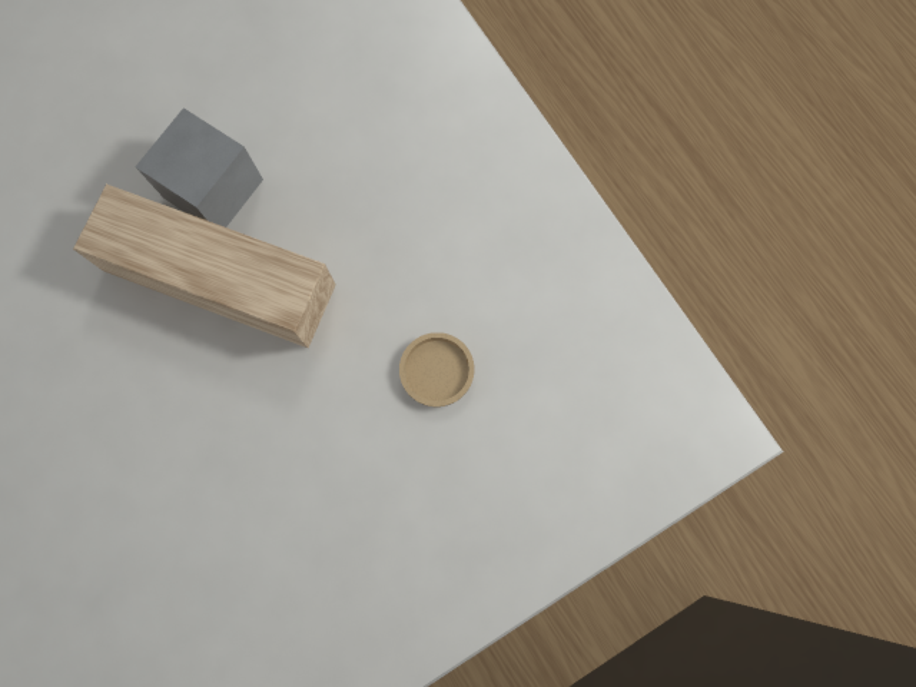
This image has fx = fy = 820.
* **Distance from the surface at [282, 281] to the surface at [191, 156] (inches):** 5 inches
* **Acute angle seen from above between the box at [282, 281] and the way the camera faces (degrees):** 65 deg
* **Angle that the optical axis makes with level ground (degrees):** 77 deg
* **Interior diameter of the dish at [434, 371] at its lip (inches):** 2 inches
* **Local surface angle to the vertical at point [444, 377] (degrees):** 90 deg
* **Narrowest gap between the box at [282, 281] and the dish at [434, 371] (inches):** 3 inches
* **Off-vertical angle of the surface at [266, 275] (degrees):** 90 deg
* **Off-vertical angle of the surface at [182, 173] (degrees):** 90 deg
